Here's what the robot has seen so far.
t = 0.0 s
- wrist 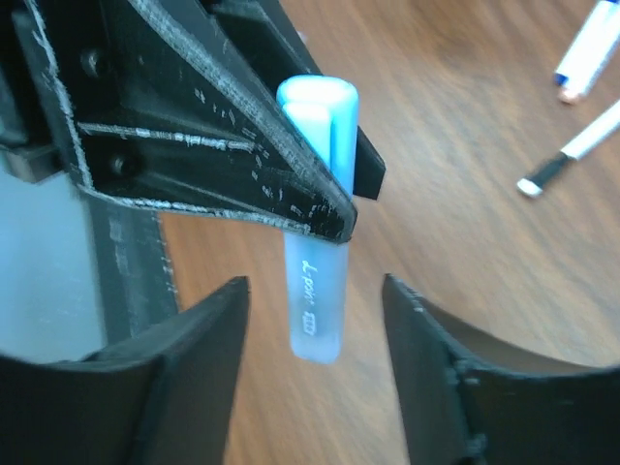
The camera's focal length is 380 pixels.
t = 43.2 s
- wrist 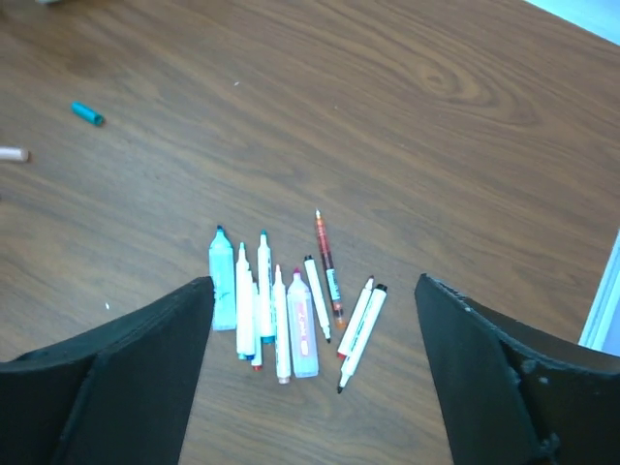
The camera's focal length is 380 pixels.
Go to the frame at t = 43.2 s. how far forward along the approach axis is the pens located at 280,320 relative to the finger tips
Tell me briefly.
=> 92 mm in the pointing direction.
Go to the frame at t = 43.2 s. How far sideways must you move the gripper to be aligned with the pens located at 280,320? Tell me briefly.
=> Around 35 mm left.
